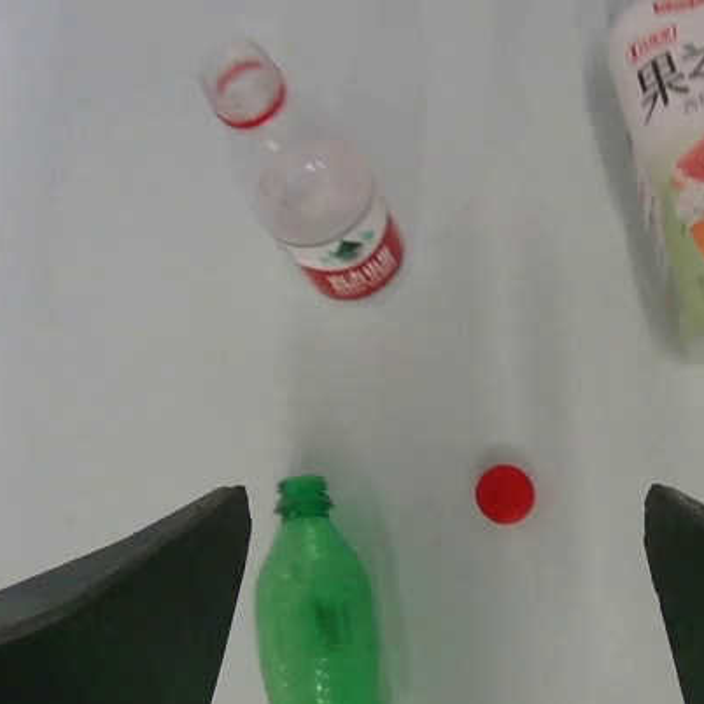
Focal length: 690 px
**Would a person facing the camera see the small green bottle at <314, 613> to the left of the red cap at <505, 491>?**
no

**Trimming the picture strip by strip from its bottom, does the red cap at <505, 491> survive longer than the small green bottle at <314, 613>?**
yes

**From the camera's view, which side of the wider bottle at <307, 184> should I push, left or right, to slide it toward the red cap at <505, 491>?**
left

